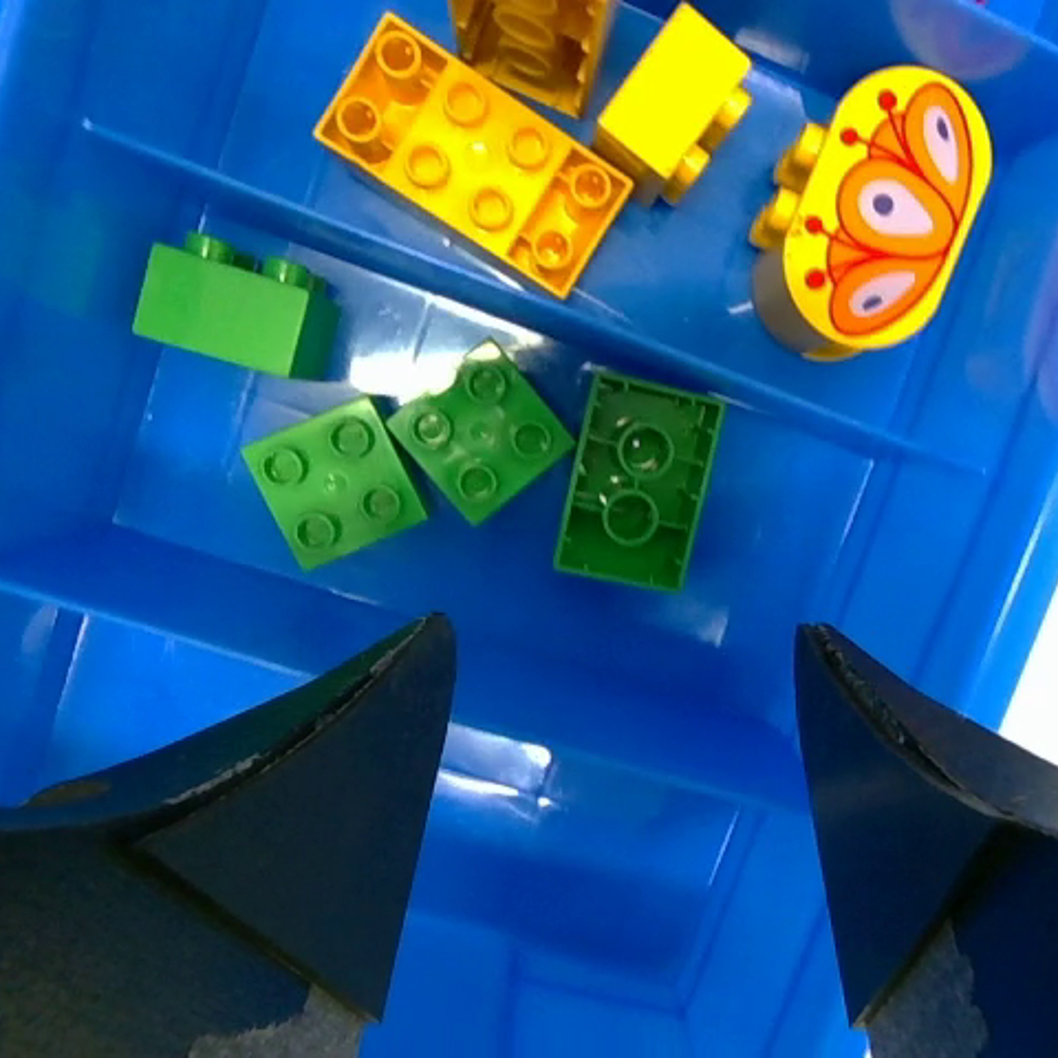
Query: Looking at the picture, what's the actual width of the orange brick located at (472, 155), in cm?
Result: 3.2 centimeters
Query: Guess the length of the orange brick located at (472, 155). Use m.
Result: 0.064 meters
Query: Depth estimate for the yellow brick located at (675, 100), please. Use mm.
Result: 183 millimeters
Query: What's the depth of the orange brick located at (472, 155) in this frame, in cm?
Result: 18.9 centimeters
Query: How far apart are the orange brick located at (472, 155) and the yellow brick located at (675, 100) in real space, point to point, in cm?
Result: 4.6 centimeters
